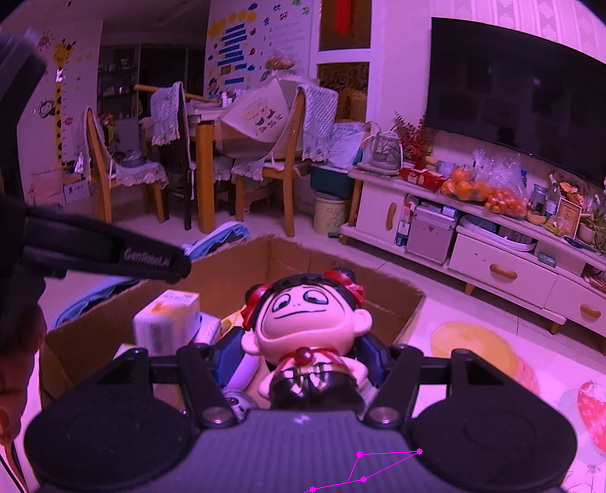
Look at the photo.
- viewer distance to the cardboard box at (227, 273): 12 inches
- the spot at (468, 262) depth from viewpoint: 42 inches
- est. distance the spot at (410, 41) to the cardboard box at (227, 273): 62 inches
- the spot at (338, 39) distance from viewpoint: 51 inches
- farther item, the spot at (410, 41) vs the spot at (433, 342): the spot at (410, 41)
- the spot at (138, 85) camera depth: 46 inches
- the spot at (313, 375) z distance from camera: 4 inches
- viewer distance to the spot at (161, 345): 7 inches
